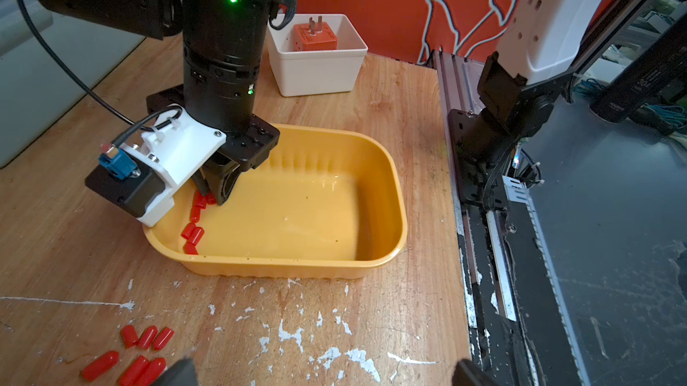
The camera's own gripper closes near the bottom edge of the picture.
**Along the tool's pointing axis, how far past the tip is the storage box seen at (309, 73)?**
Around 409 mm to go.

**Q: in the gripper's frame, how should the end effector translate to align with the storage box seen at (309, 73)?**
Translate 16 mm to the left and 102 mm up.

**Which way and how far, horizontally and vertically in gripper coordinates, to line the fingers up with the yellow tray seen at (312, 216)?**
To center the yellow tray seen at (312, 216) on the tool axis, the gripper moves 9 mm to the left and 50 mm down.

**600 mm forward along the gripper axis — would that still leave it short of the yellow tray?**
no

